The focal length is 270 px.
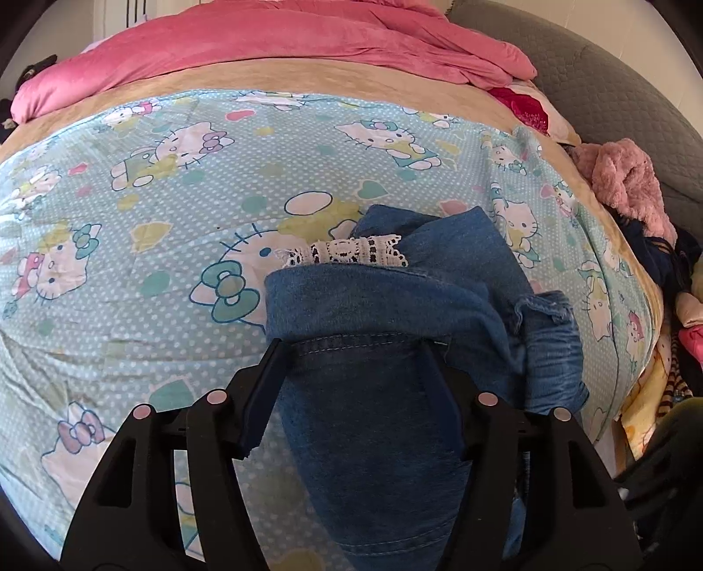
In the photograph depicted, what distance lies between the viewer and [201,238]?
0.531 feet

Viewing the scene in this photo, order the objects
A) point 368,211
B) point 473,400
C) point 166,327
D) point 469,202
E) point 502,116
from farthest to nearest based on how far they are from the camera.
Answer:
point 502,116, point 469,202, point 368,211, point 166,327, point 473,400

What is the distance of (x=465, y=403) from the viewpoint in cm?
7.2

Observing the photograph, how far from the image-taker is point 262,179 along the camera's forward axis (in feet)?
0.661

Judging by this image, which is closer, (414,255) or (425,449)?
(425,449)

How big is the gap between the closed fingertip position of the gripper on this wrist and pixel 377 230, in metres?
0.080

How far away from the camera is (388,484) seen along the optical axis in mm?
84

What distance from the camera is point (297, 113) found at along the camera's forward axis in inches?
11.02

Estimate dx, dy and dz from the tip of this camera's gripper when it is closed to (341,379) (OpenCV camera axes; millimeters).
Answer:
(-4, 5, -27)

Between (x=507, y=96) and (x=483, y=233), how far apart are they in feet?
3.225

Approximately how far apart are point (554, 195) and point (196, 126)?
48.1 centimetres

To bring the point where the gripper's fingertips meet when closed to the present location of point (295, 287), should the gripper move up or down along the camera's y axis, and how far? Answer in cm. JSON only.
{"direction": "up", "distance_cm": 3.2}

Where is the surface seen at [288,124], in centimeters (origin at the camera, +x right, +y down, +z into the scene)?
(-6.9, -17.2, 25.8)

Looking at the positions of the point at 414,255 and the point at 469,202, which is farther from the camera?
the point at 469,202

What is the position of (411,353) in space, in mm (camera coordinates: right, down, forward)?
(25, 30, 107)

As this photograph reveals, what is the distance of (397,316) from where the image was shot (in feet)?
0.364

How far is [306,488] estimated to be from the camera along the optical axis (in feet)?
0.301

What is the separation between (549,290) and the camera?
0.211 metres

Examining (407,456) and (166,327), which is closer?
(407,456)

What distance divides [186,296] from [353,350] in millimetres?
106

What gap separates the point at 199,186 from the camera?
7.37 inches

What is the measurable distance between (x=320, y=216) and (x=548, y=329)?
0.541 ft

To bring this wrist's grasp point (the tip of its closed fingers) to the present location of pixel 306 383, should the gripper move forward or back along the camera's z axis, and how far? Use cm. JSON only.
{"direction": "back", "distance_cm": 2.5}

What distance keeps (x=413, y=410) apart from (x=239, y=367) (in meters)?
0.088

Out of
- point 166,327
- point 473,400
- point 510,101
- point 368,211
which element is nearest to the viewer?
point 473,400

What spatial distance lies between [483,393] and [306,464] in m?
0.077

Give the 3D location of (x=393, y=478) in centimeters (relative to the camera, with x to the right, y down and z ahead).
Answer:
(1.7, 7.9, 8.6)
